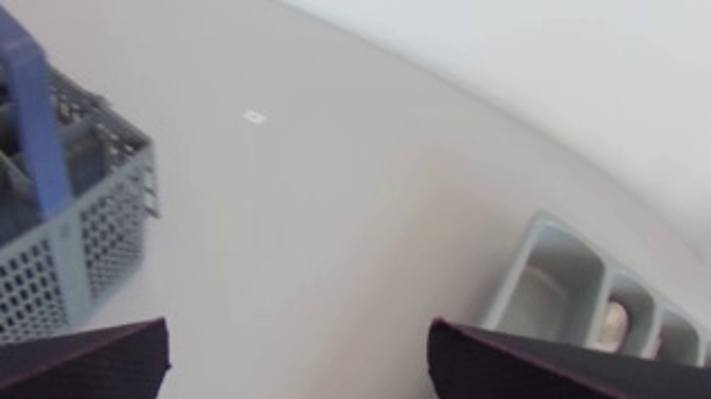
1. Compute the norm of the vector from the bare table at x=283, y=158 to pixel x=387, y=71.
24.9 centimetres
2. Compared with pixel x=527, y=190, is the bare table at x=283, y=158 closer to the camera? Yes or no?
yes
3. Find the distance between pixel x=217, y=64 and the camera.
56.9 centimetres
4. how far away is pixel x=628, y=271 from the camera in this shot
42.7 centimetres
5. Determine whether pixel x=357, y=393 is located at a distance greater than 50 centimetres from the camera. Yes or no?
no
